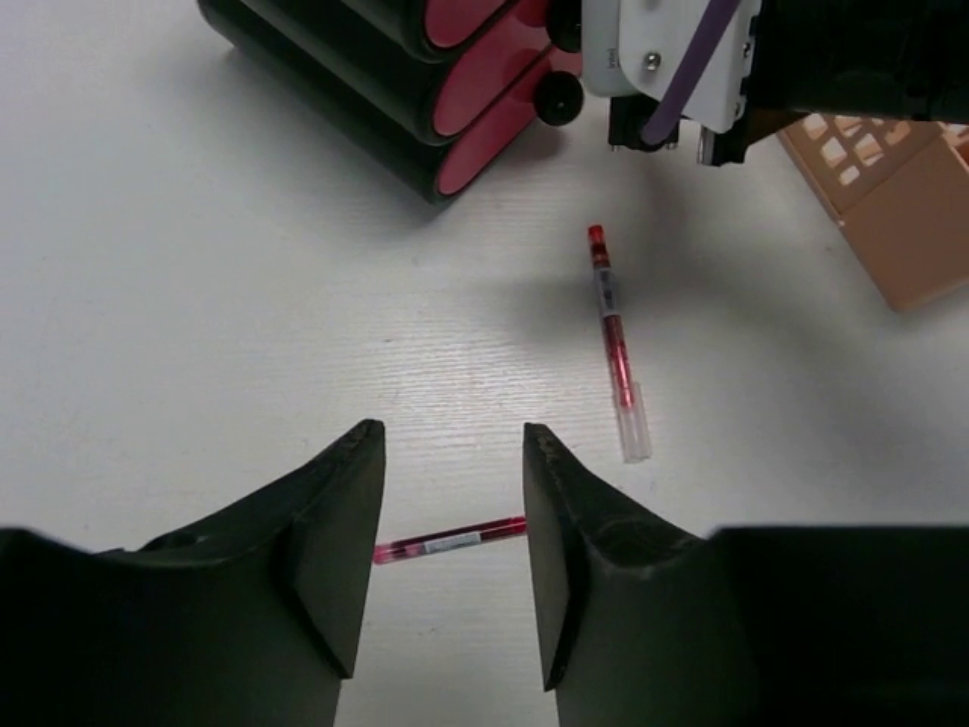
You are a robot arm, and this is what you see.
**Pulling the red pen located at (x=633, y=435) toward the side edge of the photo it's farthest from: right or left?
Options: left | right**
left

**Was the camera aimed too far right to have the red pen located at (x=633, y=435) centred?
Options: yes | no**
no

